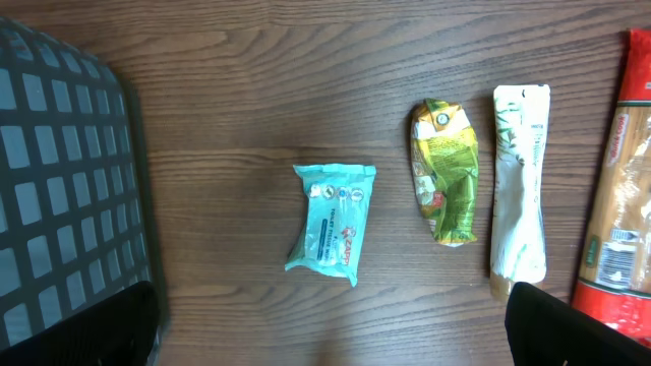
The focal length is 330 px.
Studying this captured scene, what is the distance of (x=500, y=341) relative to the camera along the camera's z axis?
0.377 meters

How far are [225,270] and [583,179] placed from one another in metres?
0.405

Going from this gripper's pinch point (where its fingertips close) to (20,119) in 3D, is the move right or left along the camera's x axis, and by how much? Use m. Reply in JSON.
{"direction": "left", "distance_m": 0.195}

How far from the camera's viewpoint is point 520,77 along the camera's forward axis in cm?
32.7

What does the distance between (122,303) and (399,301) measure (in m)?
0.347

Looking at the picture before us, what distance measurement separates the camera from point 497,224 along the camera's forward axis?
0.333 meters

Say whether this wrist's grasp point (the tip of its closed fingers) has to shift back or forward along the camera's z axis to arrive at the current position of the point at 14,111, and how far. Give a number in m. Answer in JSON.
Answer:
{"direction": "forward", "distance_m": 0.111}

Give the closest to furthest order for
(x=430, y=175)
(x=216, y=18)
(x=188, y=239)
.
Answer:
(x=430, y=175)
(x=216, y=18)
(x=188, y=239)

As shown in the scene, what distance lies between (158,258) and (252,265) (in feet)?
0.386

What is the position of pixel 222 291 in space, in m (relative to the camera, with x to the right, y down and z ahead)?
(-0.126, 0.130, 0.398)

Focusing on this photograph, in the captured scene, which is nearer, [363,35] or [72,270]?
[72,270]

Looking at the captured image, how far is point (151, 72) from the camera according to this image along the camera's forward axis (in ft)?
1.180

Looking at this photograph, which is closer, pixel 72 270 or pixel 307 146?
pixel 72 270

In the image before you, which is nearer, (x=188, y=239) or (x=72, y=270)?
(x=72, y=270)

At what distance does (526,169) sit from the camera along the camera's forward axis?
0.293 metres

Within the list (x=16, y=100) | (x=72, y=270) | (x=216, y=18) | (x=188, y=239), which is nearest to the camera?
(x=16, y=100)

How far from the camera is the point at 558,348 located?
73 mm

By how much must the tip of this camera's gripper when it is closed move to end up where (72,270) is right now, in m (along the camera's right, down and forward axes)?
(-0.188, 0.031, 0.148)

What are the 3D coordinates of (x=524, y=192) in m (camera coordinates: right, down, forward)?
(0.179, 0.008, 0.297)

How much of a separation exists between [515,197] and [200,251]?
0.343m

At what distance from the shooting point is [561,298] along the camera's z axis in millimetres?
362

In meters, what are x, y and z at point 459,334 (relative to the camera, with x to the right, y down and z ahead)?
(0.154, 0.175, 0.380)

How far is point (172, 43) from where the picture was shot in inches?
13.86

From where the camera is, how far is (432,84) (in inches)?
13.20

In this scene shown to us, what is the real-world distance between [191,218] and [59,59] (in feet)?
0.645

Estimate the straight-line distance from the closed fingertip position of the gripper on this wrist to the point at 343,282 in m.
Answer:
0.298

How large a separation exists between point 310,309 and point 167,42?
34.0 cm
